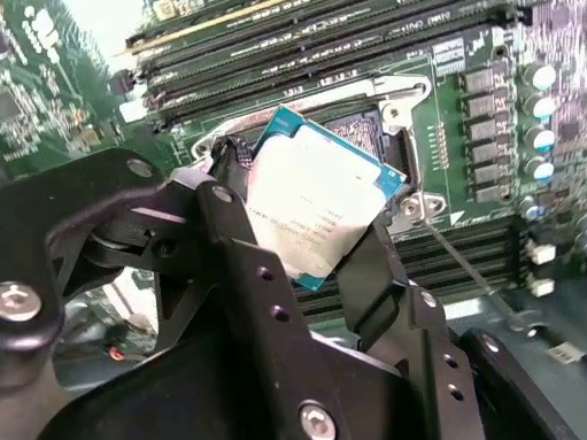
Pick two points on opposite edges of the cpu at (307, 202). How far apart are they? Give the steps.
Real size: about 4.4 cm
Endpoints: (249, 168), (362, 234)
Size in pixels = sqrt((362 - 249)^2 + (234 - 168)^2) = 131 px
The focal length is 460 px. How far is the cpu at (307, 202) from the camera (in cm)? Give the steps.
Distance from the camera = focal length * real size / size in pixels = 460 * 4.4 / 131 = 15.5 cm
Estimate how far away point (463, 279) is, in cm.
23.2
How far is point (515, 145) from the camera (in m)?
0.196
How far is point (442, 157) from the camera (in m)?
0.199
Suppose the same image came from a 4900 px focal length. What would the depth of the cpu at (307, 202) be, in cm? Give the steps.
Distance from the camera = focal length * real size / size in pixels = 4900 * 4.4 / 131 = 164.6 cm
